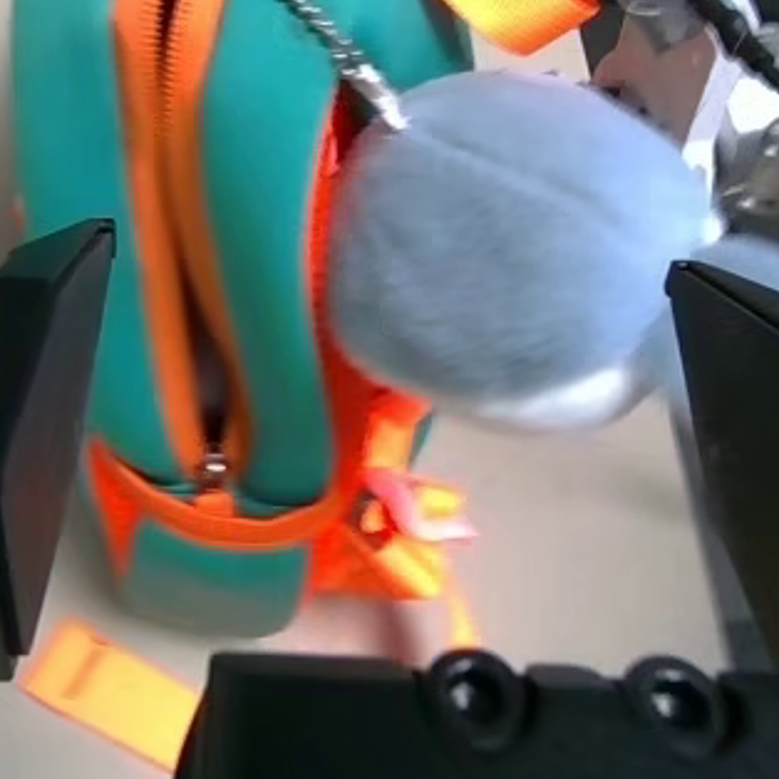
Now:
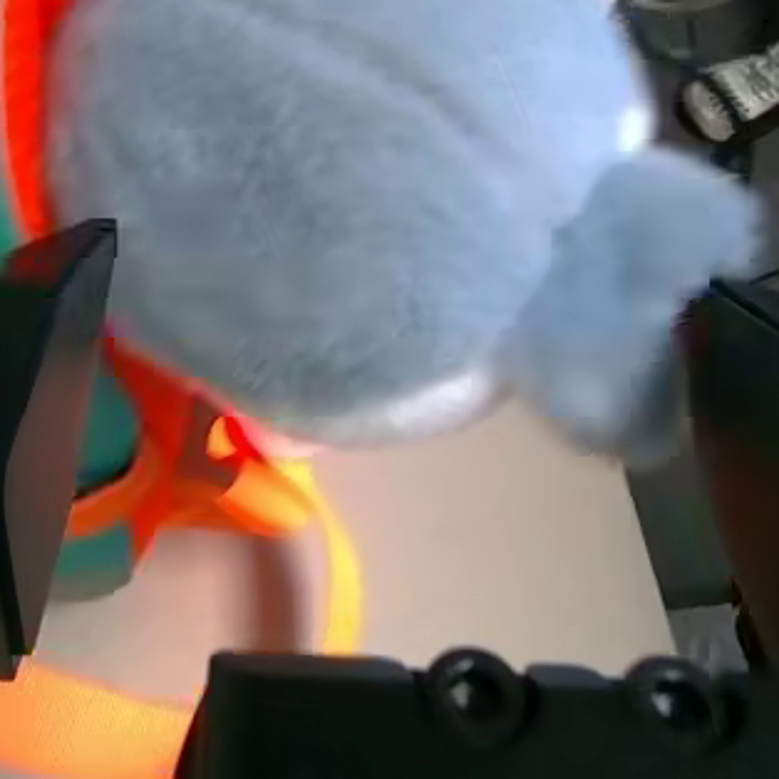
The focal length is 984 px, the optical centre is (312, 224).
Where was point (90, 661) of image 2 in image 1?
hidden
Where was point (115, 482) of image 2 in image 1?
[303, 509]
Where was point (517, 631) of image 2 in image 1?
hidden
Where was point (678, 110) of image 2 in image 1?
out of view
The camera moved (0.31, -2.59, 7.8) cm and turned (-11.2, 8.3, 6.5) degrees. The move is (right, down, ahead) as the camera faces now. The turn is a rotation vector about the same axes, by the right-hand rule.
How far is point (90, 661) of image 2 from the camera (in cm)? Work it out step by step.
Same point in image 1: hidden, so can't triangulate
Estimated depth ≈ 28.4 cm
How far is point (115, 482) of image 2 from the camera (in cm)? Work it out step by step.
Same point in image 1: (303, 509)
Lens distortion: small
Without the rotation = (303, 509) rotated by (11.2, -8.3, -6.5) degrees = (183, 318)
Parallax in y = 318 - 482 = -164 px
Pixels from centre = 318 - 224 = 94 px
Depth = (focal length * move down - pixels from centre * move ahead) / parallax = (984 * (-2.59) - 94 * 7.8) / (-164) = (-2548.56 - 733.2) / (-164) = -3281.76 / (-164) = 20.0 cm
